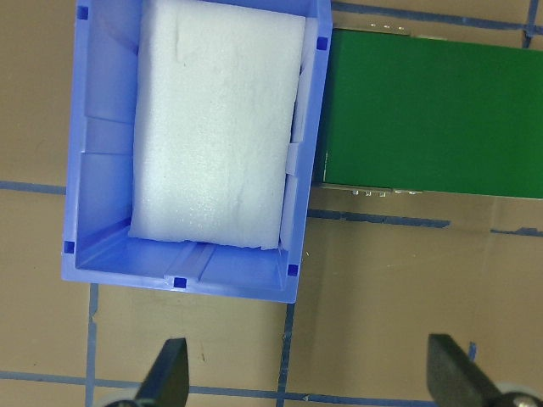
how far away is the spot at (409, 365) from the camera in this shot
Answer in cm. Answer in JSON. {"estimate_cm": 50.3}
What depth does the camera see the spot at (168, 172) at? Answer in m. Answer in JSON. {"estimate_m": 0.428}
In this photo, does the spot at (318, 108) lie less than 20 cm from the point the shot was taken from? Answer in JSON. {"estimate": false}
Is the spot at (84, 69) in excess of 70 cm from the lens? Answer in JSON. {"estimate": false}
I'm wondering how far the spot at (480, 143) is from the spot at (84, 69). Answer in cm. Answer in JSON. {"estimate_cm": 37.2}
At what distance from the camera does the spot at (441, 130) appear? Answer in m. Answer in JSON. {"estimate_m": 0.393}
